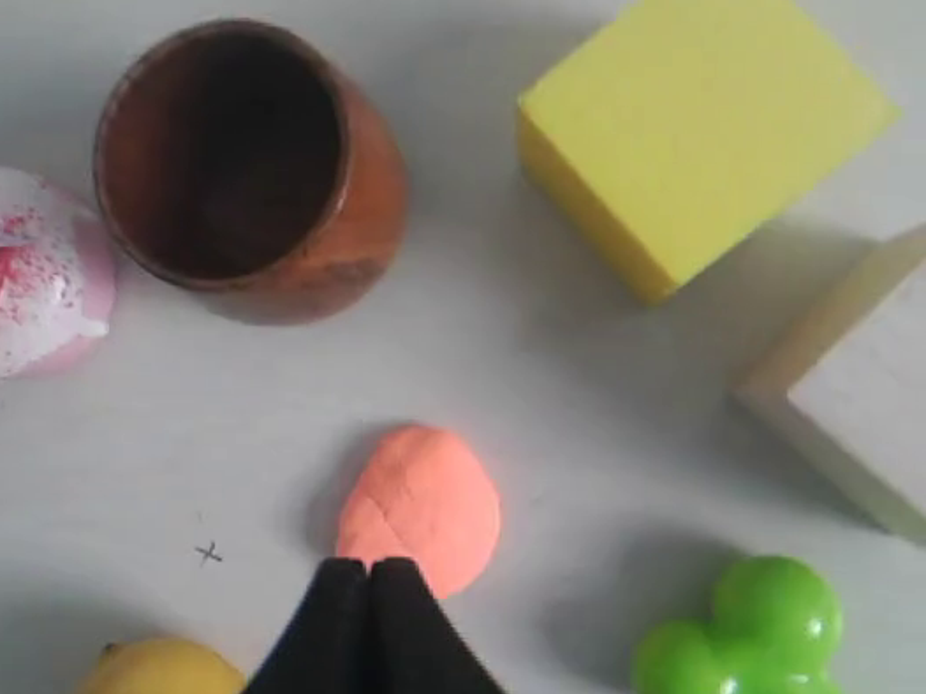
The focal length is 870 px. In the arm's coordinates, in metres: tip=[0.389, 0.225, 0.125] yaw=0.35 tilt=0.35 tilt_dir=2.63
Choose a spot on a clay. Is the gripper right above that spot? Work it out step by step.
Clay: pixel (419, 508)
Going straight down, the gripper lands at: (469, 447)
Offset right in the picture ~ -0.014 m
Offset up in the picture ~ -0.018 m
Picture right, in the arm's axes = (cos(yaw), sin(yaw)) = (cos(0.35), sin(0.35)) = (0.939, 0.343)
Picture up, in the arm's axes = (-sin(yaw), cos(yaw)) = (-0.343, 0.939)
Move = offset right * picture right + offset up * picture up = -0.014 * (0.939, 0.343) + (-0.018) * (-0.343, 0.939) = (-0.007, -0.022) m
Goal = tip + move = (0.389, 0.225) + (-0.007, -0.022) = (0.382, 0.203) m
Distance to move = sqrt((-0.007)**2 + (-0.022)**2) = 0.023 m
Lined up (within 0.02 m)? 0.023 >= 0.02, so no
